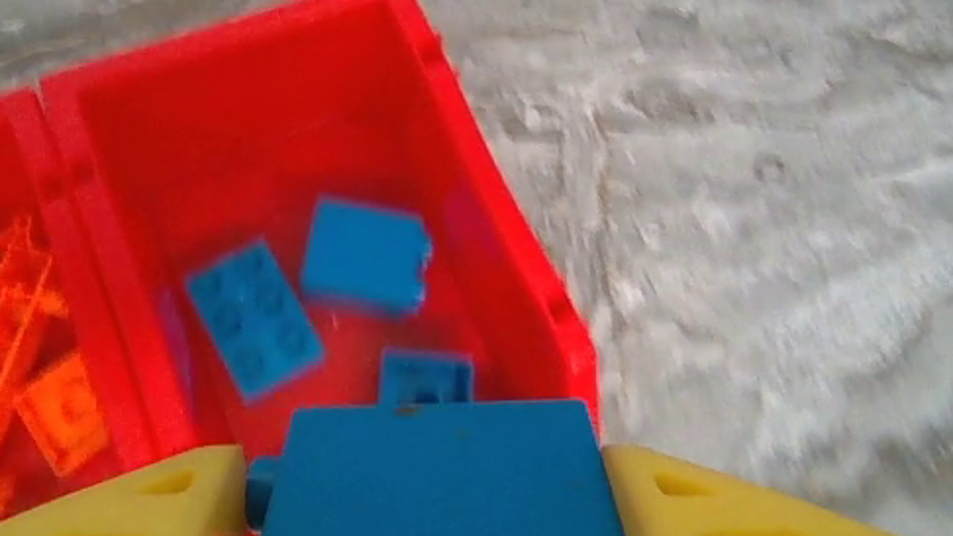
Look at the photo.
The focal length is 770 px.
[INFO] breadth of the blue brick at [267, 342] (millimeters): 32
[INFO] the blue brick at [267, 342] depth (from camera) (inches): 10.5
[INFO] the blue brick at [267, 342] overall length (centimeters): 4.9
